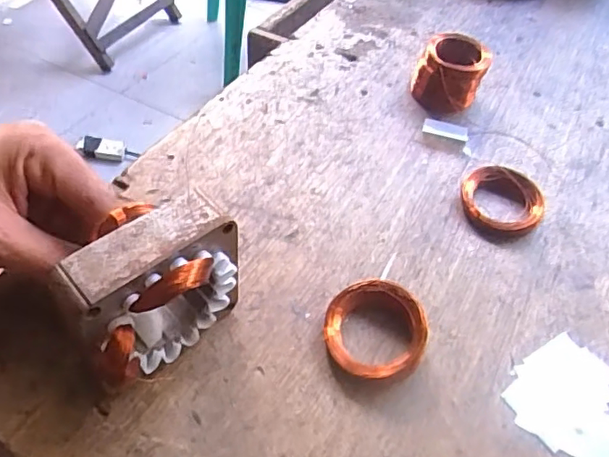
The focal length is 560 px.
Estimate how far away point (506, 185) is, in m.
0.354
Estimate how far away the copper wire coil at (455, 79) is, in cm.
43.2
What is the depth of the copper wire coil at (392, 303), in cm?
28.3
